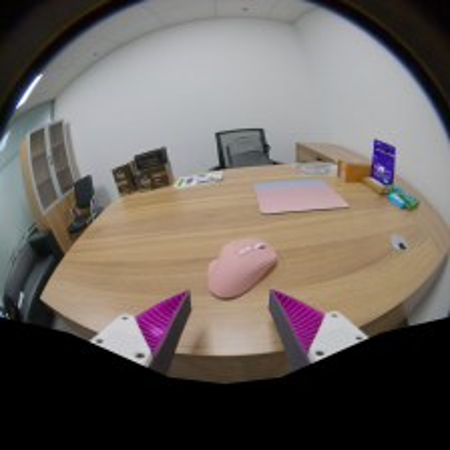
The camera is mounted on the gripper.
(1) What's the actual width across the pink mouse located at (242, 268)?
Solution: 7.6 cm.
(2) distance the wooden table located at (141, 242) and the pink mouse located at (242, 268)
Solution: 27.1 cm.
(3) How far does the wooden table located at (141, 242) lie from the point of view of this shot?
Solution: 39.1 cm.
